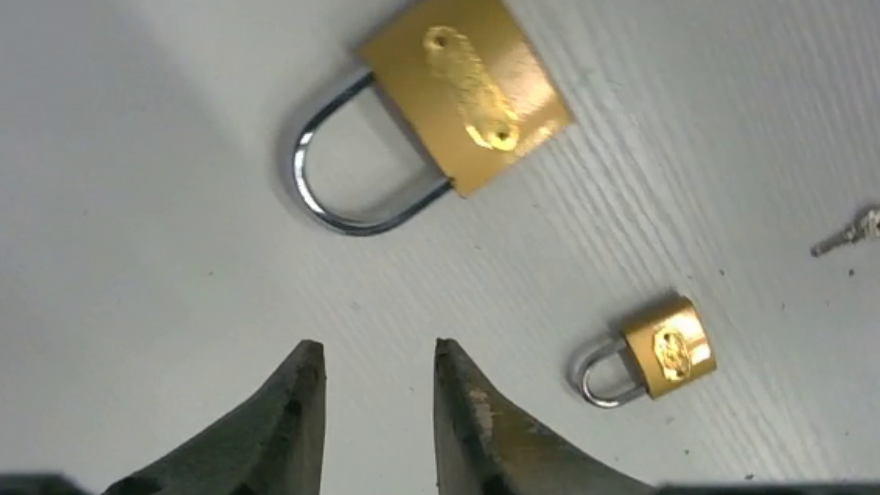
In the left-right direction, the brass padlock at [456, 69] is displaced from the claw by 3 cm right.
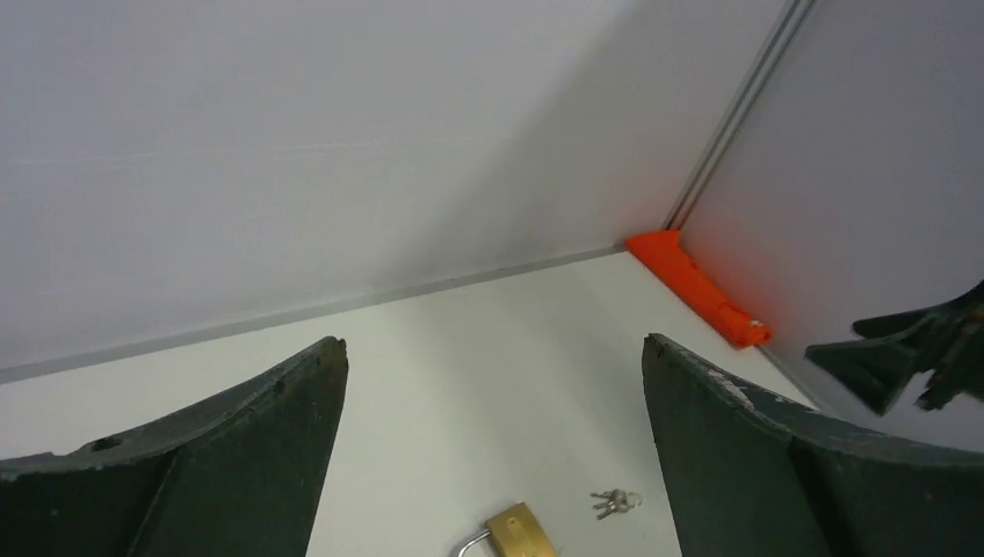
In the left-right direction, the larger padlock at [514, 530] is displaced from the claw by 2 cm right.
